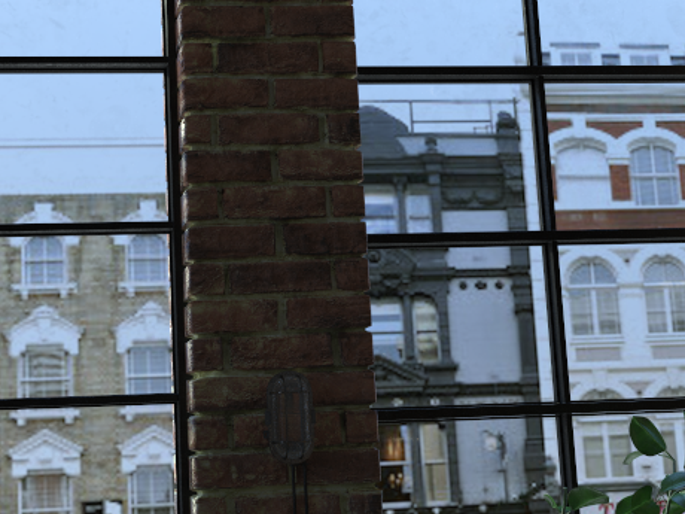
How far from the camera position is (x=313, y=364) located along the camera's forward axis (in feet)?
7.47

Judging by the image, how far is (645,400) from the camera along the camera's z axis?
2713 mm

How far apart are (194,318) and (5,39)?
0.64 metres

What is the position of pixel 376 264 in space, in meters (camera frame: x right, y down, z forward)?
(0.06, 0.01, 2.63)

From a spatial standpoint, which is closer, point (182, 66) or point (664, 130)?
point (182, 66)

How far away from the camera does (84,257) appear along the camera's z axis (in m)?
2.36

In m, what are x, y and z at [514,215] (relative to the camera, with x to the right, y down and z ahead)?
(0.35, -0.09, 2.71)

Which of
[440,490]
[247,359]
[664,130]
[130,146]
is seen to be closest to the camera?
[247,359]

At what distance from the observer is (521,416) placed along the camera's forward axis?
2.65 metres

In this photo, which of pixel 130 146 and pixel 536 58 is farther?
pixel 536 58

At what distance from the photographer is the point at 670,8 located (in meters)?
2.85

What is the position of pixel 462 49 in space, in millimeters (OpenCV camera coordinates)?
(245, -428, 2733)

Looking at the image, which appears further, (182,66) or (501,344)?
(501,344)

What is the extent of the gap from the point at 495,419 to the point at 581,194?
1.63 feet

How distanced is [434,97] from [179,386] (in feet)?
2.70

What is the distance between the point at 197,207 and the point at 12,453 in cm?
54

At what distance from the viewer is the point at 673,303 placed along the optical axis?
2757 millimetres

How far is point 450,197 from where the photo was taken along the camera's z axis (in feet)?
8.80

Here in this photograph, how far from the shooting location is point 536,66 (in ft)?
8.95

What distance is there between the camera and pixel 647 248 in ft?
9.05

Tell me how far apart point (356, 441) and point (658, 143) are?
0.99 meters

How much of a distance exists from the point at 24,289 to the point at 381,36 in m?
0.91

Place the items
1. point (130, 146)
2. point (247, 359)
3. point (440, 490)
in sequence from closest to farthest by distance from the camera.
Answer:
1. point (247, 359)
2. point (130, 146)
3. point (440, 490)
